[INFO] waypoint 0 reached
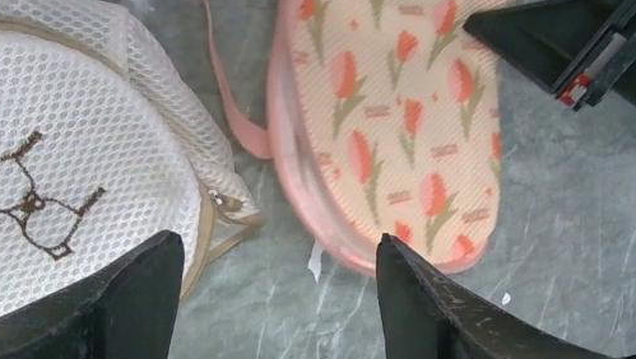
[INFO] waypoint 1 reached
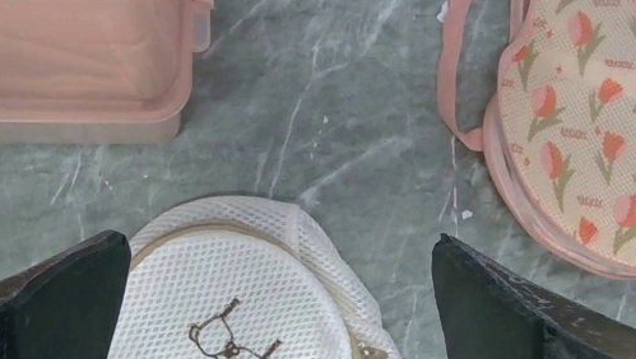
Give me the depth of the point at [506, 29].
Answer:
18.0 in.
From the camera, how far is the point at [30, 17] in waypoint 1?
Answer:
7.8 in.
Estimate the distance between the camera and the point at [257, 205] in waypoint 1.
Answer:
14.8 in.
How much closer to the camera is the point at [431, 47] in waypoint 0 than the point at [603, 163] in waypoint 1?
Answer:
2.6 in.
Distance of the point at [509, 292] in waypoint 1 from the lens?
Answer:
4.0 in.
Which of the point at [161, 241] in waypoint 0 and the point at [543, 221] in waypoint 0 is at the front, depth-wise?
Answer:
The point at [161, 241] in waypoint 0.
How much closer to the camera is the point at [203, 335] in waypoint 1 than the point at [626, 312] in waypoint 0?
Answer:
7.0 in.
